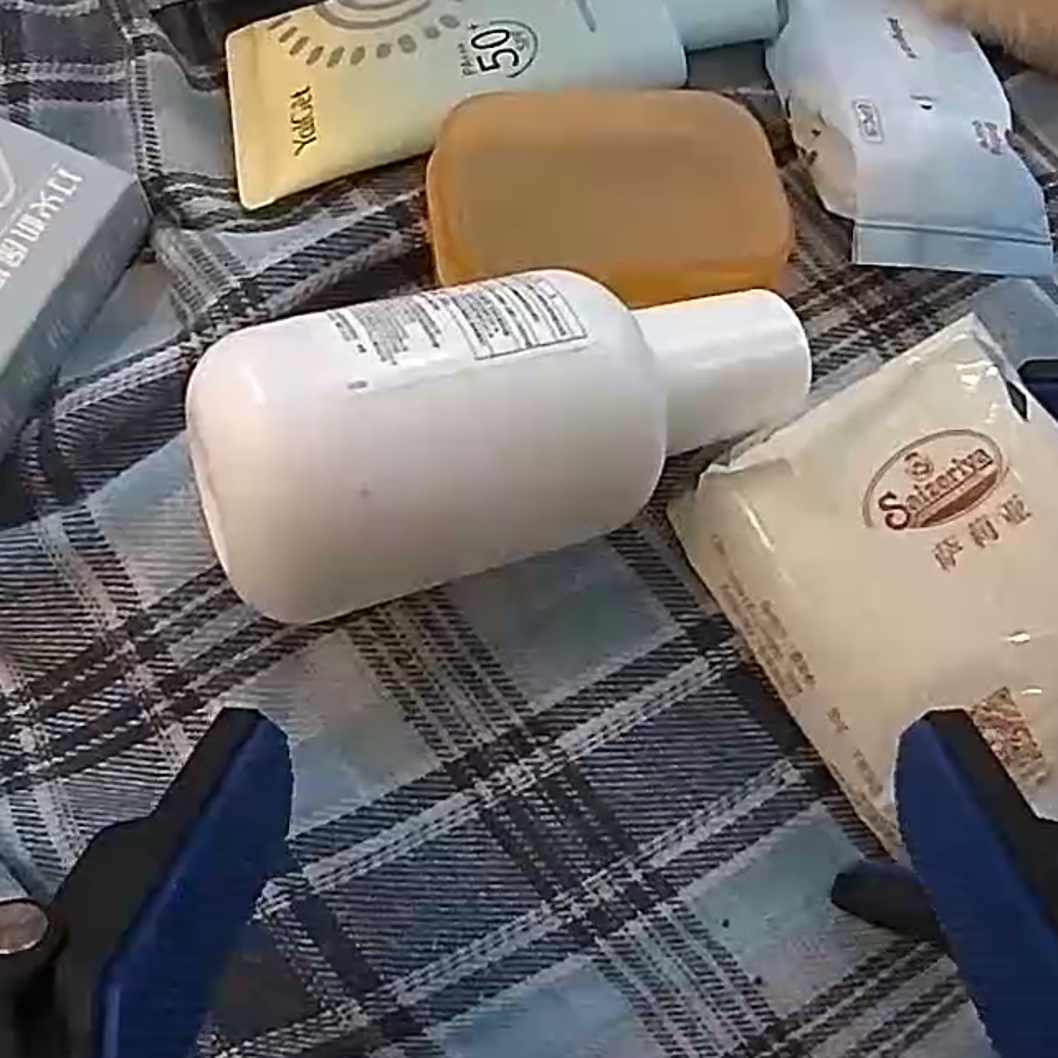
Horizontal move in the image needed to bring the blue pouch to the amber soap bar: left.
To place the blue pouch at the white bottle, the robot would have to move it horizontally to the left in the image.
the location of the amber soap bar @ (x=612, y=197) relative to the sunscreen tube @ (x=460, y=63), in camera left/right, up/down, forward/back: 28 mm to the right, 31 mm down and 18 mm back
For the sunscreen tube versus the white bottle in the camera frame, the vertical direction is up.
